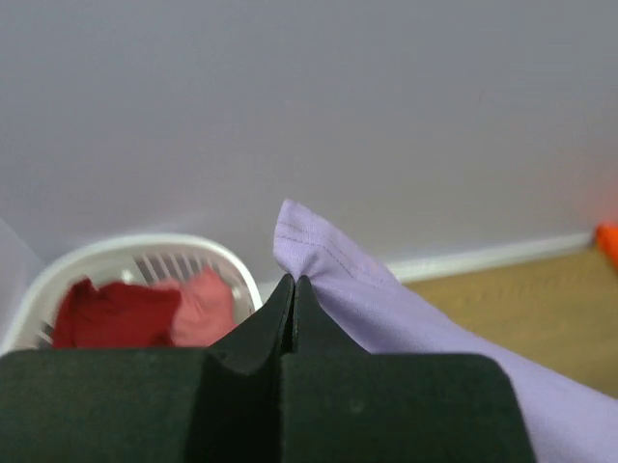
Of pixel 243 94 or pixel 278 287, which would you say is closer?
pixel 278 287

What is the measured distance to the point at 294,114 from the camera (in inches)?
18.17

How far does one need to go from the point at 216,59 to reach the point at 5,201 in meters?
0.347

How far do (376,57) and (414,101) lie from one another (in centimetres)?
8.1

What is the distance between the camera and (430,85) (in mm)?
458

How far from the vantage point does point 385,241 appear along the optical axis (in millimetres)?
651

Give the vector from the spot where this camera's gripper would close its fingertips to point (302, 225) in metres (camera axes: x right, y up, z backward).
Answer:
(0.002, 0.024, -0.041)

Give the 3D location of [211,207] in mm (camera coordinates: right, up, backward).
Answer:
(-145, 41, -549)

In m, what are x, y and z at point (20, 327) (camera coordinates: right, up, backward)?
(-0.381, -0.120, -0.490)

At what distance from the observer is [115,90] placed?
0.411 metres

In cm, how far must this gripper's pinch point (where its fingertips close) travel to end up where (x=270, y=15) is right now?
33.6

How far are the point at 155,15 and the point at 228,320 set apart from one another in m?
0.403

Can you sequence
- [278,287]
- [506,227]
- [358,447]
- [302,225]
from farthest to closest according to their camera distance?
[506,227]
[302,225]
[278,287]
[358,447]

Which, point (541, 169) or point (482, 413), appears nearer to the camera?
point (482, 413)

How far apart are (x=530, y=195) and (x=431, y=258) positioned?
0.197m

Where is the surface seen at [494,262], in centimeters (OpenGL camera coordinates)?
(35.4, -5.2, -72.7)

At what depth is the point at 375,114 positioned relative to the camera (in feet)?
1.565

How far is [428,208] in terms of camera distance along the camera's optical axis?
2.000ft

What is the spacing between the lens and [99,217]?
53.6 cm

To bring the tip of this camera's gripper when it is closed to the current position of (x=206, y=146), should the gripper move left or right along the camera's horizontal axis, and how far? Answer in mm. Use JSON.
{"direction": "left", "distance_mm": 127}

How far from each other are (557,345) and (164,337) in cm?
62.4

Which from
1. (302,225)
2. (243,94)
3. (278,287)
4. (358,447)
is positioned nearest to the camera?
(358,447)

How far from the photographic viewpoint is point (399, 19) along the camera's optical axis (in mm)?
399

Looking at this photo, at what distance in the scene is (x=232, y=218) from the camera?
569 millimetres

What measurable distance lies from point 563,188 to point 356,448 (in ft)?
2.391

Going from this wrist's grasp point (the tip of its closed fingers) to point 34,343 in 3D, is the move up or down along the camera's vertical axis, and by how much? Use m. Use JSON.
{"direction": "down", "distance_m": 0.125}

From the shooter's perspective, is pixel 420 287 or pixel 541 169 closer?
pixel 541 169
